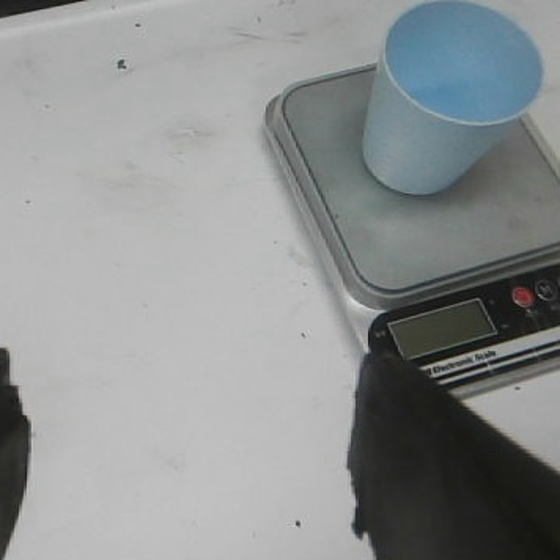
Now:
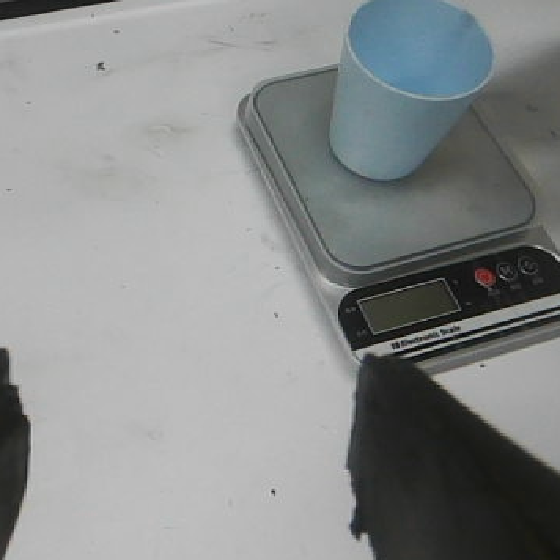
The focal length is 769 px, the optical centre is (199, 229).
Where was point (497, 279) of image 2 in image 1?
[536, 298]
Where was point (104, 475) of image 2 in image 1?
[127, 508]
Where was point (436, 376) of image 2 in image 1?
[469, 402]
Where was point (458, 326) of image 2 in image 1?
[493, 351]
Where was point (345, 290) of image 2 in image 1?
[375, 312]
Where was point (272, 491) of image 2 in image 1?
[297, 523]
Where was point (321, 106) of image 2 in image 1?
[353, 111]
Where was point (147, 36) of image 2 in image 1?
[169, 29]
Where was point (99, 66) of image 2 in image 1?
[120, 64]
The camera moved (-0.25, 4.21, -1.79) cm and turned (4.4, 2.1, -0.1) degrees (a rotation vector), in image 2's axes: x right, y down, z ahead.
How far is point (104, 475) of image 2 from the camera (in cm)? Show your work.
Match in image 1: (127, 508)
Lens distortion: small
Corrected for the turn = (127, 508) rotated by (-4.4, -2.1, 0.1) degrees = (95, 578)
Parallax in y = 578 - 475 = 103 px
Pixels from centre = 578 - 229 = 349 px
Depth = (focal length * move down - pixels from centre * move ahead) / parallax = (769 * 4.21 - 349 * (-1.79)) / 103 = (3237.49 - (-624.71)) / 103 = 3862.2 / 103 = 37.5 cm
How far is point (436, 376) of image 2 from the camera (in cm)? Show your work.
Match in image 1: (469, 402)
Lens distortion: small
Corrected for the turn = (469, 402) rotated by (-4.4, -2.1, 0.1) degrees = (443, 463)
Parallax in y = 463 - 376 = 87 px
Pixels from centre = 463 - 229 = 234 px
Depth = (focal length * move down - pixels from centre * move ahead) / parallax = (769 * 4.21 - 234 * (-1.79)) / 87 = (3237.49 - (-418.86)) / 87 = 3656.35 / 87 = 42.0 cm
